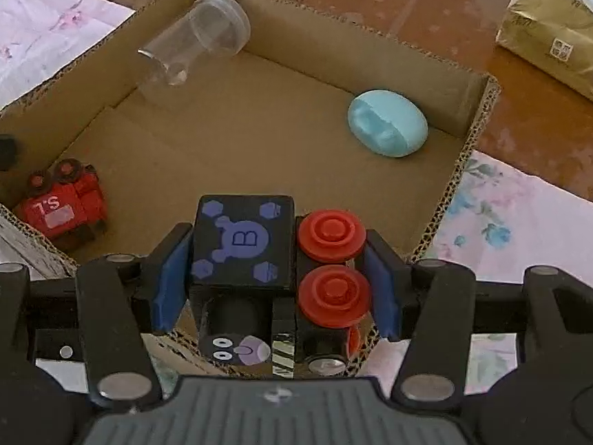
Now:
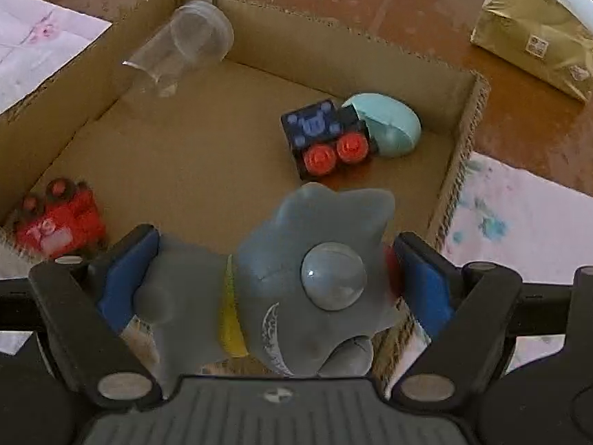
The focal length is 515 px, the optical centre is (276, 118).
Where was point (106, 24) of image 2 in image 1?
[130, 13]
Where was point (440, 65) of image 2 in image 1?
[452, 66]
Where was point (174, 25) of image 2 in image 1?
[192, 16]
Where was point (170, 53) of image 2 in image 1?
[189, 43]
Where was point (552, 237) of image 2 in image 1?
[558, 247]
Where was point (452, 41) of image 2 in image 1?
[478, 41]
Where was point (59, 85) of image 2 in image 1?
[76, 73]
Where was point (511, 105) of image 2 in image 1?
[531, 109]
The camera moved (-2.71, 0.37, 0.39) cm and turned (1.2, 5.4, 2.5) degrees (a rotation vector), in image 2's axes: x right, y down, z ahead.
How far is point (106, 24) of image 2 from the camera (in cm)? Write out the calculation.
Match in image 1: (130, 13)
Lens distortion: too large to triangulate
Depth by eye ≈ 46.5 cm
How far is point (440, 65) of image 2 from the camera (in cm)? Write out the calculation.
Match in image 1: (452, 66)
Lens distortion: too large to triangulate
Depth by eye ≈ 34.1 cm
